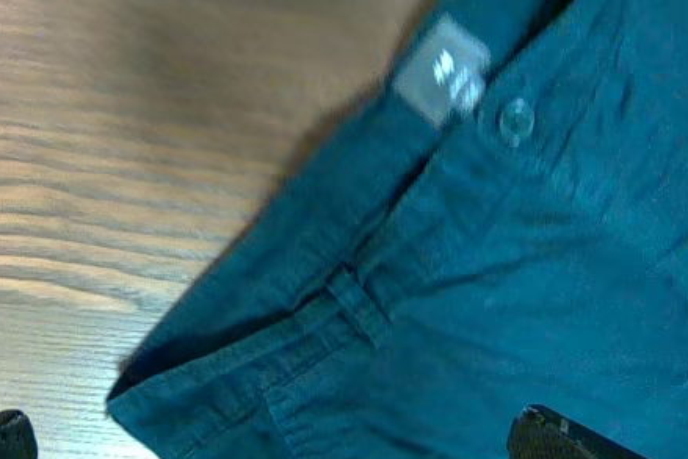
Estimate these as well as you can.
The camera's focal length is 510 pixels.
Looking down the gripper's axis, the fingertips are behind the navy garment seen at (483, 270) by 0.15 meters.
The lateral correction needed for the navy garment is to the right.
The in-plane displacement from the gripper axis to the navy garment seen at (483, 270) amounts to 0.10 meters to the right and 0.04 meters down.
